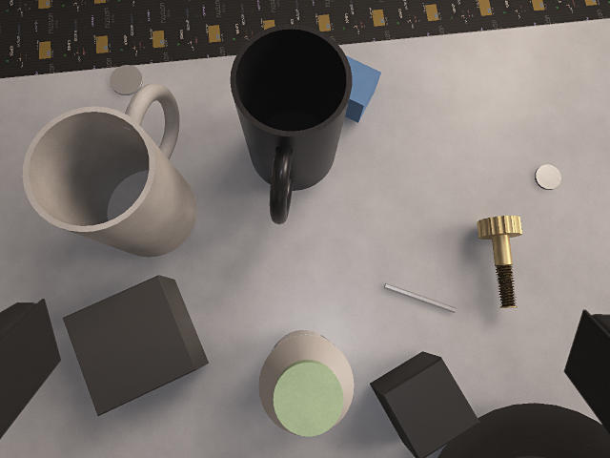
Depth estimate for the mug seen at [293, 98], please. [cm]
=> 32 cm
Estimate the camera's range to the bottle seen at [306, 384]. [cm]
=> 19 cm
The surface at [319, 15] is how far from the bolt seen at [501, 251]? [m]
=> 1.17 m
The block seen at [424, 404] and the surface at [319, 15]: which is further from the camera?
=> the surface at [319, 15]
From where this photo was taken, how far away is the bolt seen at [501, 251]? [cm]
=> 31 cm
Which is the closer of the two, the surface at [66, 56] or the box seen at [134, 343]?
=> the box seen at [134, 343]
